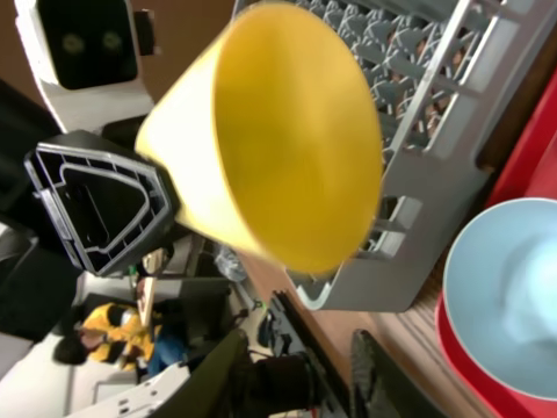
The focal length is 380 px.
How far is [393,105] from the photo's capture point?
1.255 feet

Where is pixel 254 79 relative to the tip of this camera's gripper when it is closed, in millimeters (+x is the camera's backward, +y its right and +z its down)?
(-25, -12, -76)

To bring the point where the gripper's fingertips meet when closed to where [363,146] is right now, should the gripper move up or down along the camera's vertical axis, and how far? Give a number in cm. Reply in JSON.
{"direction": "up", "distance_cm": 5.7}

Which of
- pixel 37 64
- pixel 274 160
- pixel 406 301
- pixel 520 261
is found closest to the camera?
pixel 274 160

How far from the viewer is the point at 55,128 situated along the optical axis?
0.241m

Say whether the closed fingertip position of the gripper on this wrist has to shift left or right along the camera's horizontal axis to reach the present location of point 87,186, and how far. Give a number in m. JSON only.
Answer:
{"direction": "left", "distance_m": 0.087}

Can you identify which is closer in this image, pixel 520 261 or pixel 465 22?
pixel 465 22

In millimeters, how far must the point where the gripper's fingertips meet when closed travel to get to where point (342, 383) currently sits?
398

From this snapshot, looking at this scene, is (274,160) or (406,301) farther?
(406,301)

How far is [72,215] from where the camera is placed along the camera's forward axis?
16.8cm

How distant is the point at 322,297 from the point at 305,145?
0.213m

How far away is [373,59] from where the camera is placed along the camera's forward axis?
1.335 feet

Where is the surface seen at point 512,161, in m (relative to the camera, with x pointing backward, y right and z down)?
(-0.267, 0.173, -0.035)

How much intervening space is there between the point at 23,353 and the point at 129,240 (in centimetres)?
19.3

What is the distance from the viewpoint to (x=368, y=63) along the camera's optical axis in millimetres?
431

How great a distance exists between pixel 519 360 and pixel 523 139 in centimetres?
15.4

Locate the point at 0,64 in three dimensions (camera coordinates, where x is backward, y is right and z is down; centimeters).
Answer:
(-64.0, -45.6, -23.8)

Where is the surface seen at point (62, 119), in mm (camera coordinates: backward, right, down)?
(-187, -104, -44)

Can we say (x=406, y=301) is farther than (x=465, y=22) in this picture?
Yes

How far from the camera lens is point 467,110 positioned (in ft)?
0.850

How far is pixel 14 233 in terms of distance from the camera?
0.258 m

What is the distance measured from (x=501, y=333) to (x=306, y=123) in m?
0.235

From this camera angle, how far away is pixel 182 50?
695 mm

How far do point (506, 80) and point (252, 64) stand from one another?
222 millimetres

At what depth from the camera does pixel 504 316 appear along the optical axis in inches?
10.69

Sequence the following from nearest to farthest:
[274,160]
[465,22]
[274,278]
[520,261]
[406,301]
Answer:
1. [274,160]
2. [465,22]
3. [520,261]
4. [406,301]
5. [274,278]

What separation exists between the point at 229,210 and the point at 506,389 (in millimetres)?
285
